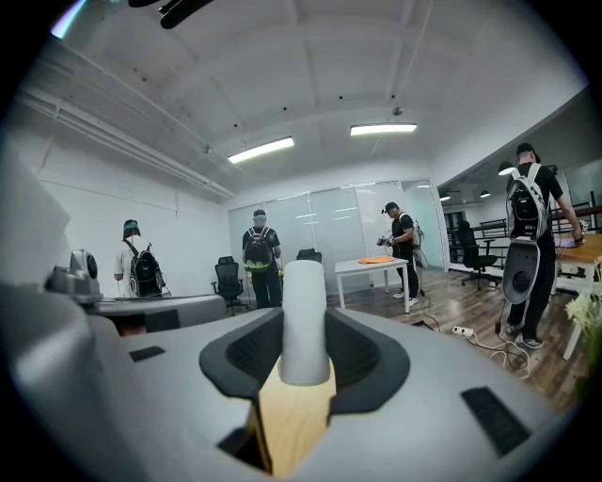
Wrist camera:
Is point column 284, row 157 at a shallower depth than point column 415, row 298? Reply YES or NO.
NO

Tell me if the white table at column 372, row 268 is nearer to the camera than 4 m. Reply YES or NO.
YES

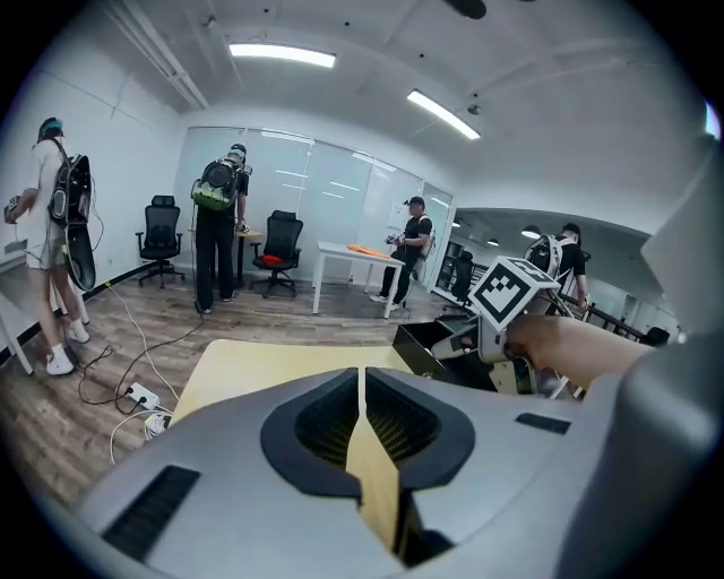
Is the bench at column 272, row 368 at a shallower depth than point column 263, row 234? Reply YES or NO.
YES

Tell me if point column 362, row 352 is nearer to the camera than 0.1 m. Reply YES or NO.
NO

